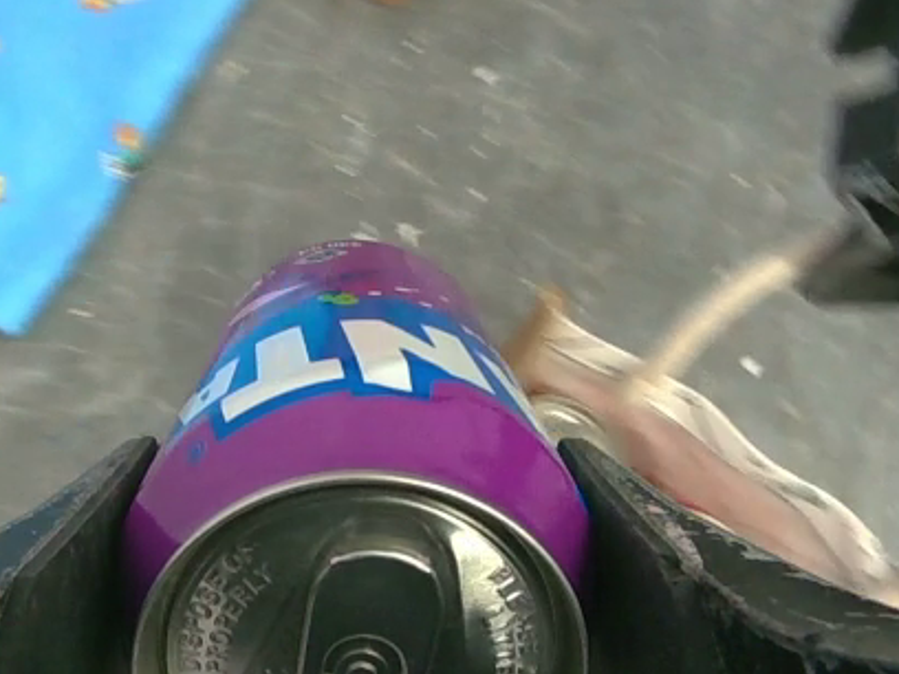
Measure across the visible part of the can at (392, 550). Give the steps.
Physical span ≈ 5.7 cm
Endpoints: (126, 550), (585, 550)
Apparent span = 585 - 126 = 459 px
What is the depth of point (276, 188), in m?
0.48
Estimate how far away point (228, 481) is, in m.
0.10
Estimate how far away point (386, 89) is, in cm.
50.2
